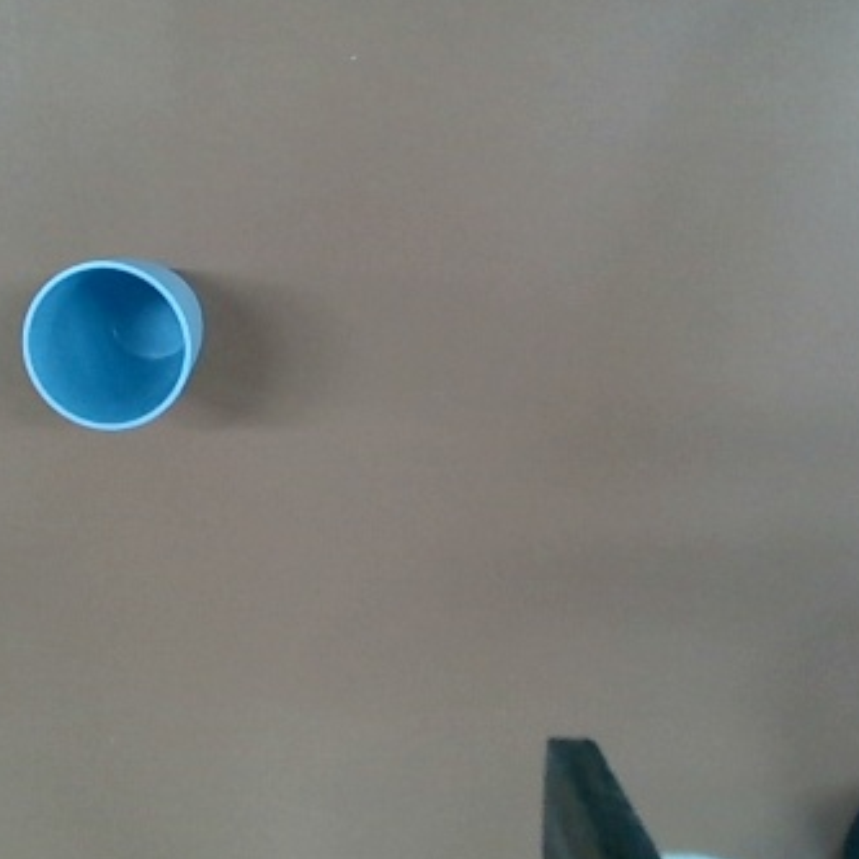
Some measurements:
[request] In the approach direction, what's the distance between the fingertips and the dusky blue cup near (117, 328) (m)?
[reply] 0.401 m
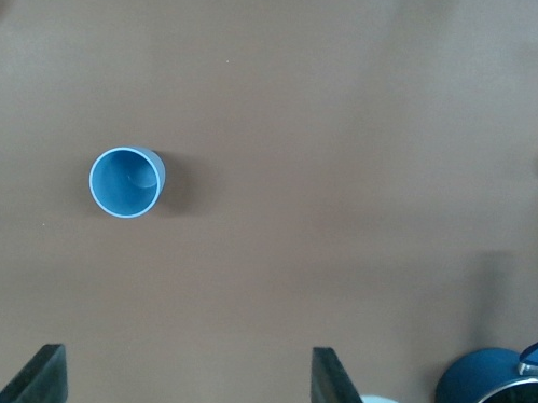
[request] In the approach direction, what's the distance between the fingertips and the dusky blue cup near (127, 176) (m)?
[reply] 0.398 m
